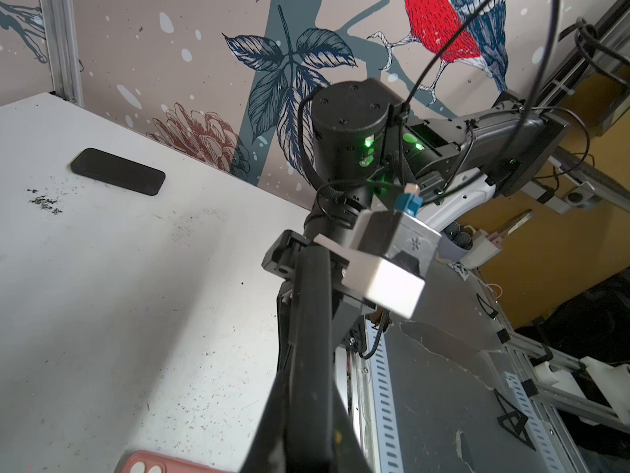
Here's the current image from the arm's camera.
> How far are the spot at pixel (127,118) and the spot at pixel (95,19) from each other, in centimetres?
19.7 centimetres.
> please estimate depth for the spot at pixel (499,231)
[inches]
35.5 inches.
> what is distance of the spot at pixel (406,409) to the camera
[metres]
0.472 metres.
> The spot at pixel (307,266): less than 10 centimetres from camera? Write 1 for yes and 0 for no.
1
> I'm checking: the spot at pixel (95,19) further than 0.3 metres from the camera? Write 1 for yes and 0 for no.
1
